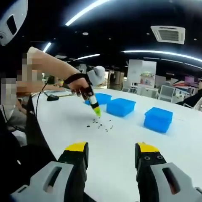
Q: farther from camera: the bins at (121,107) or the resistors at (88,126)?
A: the bins
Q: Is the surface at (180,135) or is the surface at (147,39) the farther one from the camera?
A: the surface at (147,39)
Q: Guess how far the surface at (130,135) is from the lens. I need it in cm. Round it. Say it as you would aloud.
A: twenty-seven centimetres
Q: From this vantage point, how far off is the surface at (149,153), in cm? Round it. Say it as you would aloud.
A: seven centimetres
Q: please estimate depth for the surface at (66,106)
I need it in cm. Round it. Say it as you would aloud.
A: fifty-one centimetres
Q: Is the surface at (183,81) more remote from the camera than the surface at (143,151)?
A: yes
